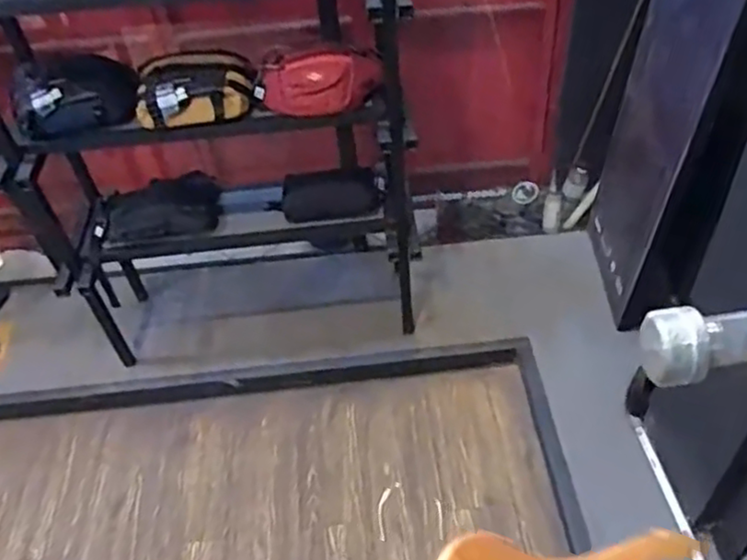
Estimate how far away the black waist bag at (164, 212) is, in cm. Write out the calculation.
Edges: (107, 216), (220, 200)
Physical size ≈ 29.5 cm
Apparent size = √((220 − 107)² + (216 − 200)²) = 114 px
Focal length ≈ 670 px
Depth = focal length × physical size / apparent size = 670 × 29.5 / 114 = 173.4 cm
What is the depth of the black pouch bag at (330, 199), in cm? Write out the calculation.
Edges: (281, 202), (380, 191)
Physical size ≈ 26.2 cm
Apparent size = √((380 − 281)² + (202 − 191)²) = 100 px
Depth = focal length × physical size / apparent size = 670 × 26.2 / 100 = 175.5 cm
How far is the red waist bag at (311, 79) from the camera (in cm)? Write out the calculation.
Edges: (255, 90), (382, 77)
Physical size ≈ 28.0 cm
Apparent size = √((382 − 255)² + (90 − 77)²) = 128 px
Depth = focal length × physical size / apparent size = 670 × 28.0 / 128 = 146.6 cm
